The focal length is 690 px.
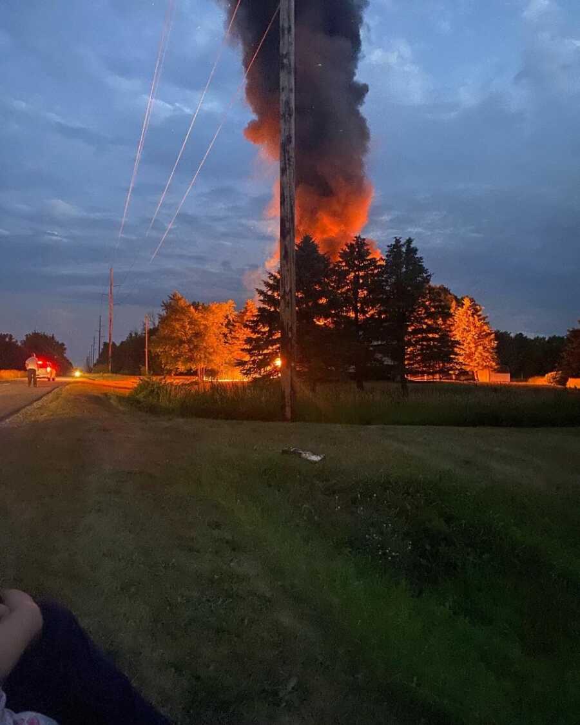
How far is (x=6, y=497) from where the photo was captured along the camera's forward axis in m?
5.88

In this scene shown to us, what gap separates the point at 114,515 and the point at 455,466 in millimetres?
4629

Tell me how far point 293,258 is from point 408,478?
21.0 ft

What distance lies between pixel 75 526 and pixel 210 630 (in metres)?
1.63

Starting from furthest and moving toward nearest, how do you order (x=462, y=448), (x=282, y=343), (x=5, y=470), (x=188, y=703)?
(x=282, y=343) > (x=462, y=448) > (x=5, y=470) > (x=188, y=703)

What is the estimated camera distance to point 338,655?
4125 millimetres

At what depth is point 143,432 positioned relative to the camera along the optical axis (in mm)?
9445

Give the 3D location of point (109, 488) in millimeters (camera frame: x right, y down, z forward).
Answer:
(-1622, 1138, 6176)

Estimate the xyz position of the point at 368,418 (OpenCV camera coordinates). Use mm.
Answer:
(1556, 1114, 13625)

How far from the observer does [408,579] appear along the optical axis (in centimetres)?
570

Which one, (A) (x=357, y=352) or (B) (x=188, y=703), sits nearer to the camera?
(B) (x=188, y=703)

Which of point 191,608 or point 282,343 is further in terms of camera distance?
point 282,343

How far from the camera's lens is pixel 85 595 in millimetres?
4172

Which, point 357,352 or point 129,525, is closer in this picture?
point 129,525

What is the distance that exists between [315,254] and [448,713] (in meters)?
28.2

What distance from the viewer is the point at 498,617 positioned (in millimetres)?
5395

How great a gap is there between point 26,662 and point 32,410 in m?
15.6

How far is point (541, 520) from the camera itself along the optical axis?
7.09 metres

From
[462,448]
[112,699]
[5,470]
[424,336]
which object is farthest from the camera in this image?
[424,336]

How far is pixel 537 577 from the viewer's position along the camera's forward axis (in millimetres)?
6090

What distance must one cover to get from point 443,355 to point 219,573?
3436 cm

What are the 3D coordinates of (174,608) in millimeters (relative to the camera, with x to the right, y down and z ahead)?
(-707, 1509, 4215)

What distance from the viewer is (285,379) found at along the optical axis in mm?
12719
